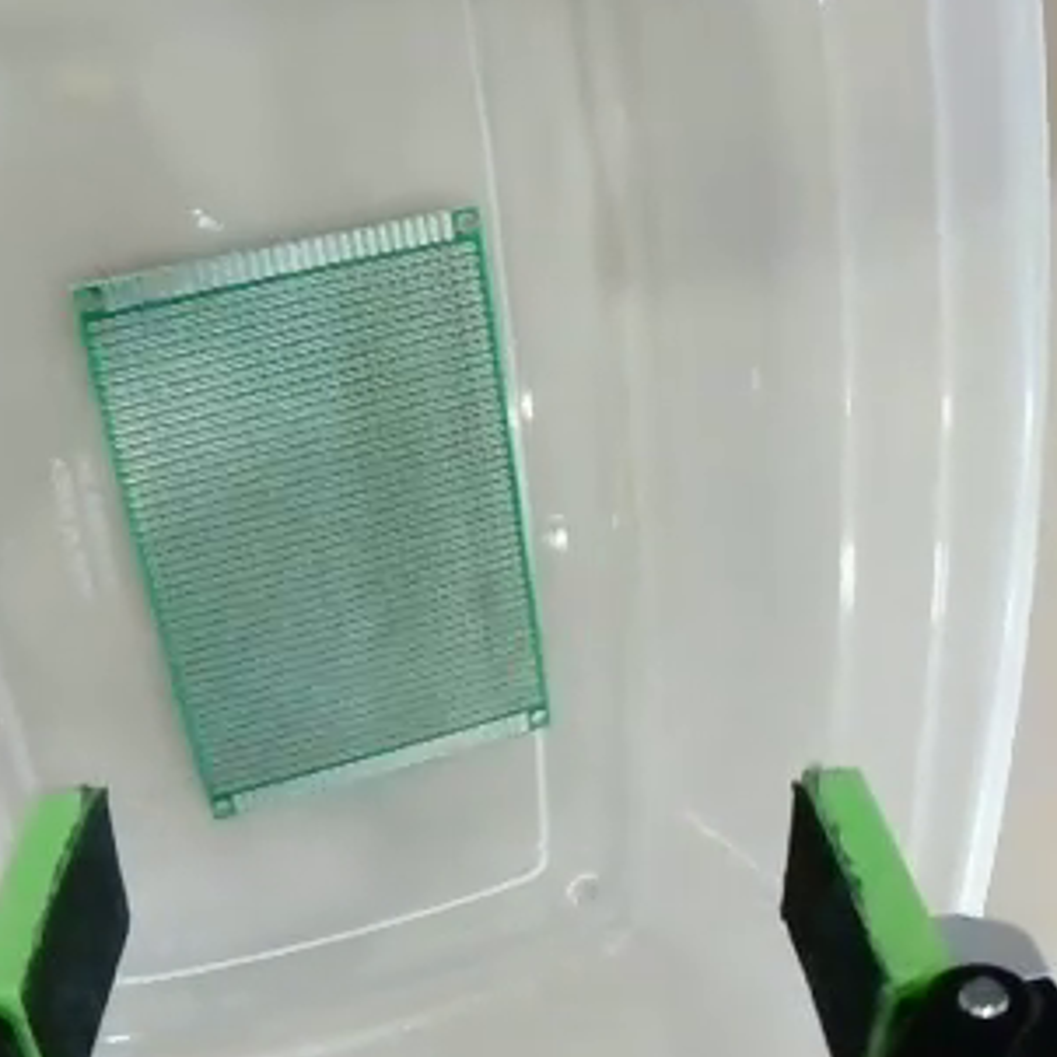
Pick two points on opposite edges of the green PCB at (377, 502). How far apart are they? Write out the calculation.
Real size ≈ 8.0 cm
Edge pixels: (136, 553), (517, 474)
Size in pixels = √((517 - 136)² + (553 - 474)²) = 389 px
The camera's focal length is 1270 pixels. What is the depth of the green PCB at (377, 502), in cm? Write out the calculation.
Distance = focal length × real size / size in pixels = 1270 × 8.0 / 389 = 26.1 cm
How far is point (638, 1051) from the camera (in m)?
0.33
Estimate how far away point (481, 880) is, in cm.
29.6
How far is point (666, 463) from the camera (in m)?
0.28
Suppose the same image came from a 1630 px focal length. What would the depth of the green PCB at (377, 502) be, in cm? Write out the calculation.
Distance = focal length × real size / size in pixels = 1630 × 8.0 / 389 = 33.5 cm
